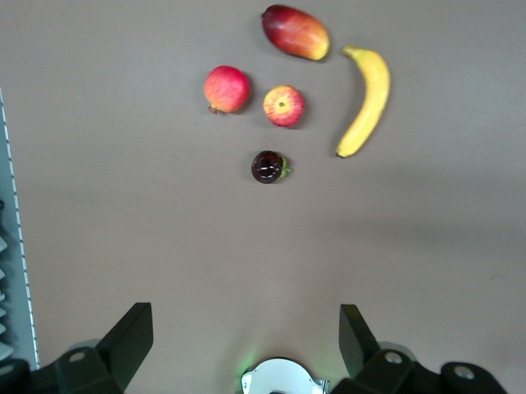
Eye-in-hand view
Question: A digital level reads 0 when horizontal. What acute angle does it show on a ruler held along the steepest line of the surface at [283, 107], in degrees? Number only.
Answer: 2

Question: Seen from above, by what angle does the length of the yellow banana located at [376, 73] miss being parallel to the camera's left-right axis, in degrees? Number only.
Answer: 89

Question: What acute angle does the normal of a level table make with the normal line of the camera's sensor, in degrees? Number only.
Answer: 16

